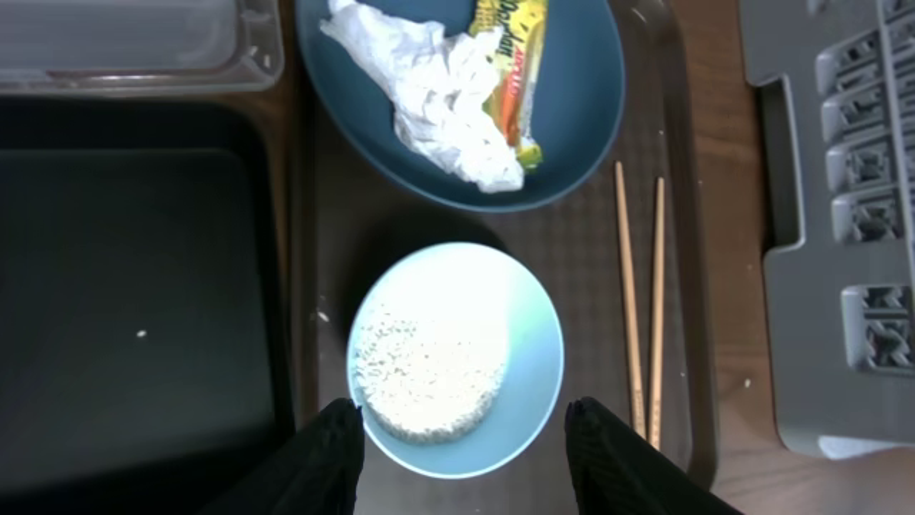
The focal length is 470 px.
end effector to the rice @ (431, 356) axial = 144 millimeters
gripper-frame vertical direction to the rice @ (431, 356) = Down
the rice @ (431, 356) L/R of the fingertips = Left
